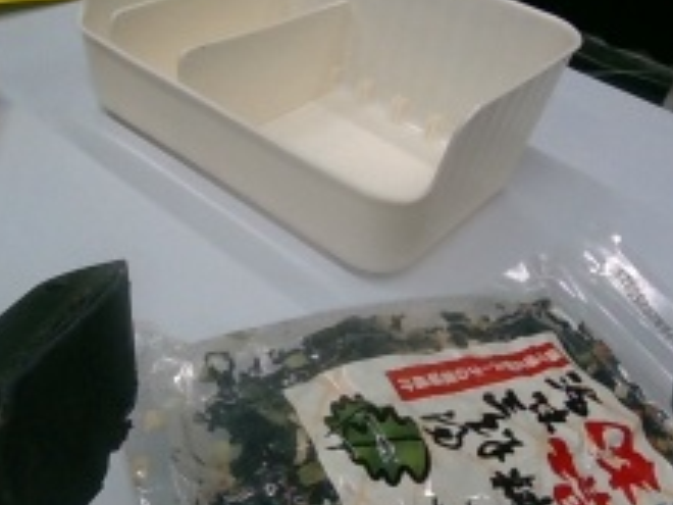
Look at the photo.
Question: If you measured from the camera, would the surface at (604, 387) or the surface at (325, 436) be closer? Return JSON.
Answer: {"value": "surface at (325, 436)"}

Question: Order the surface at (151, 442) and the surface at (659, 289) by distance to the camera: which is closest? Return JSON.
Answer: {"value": "surface at (151, 442)"}

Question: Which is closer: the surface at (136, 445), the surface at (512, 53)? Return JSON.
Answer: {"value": "surface at (136, 445)"}

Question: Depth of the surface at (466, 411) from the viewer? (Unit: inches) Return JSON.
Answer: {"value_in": 8.5}

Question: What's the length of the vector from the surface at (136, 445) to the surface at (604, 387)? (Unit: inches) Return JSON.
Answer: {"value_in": 6.7}

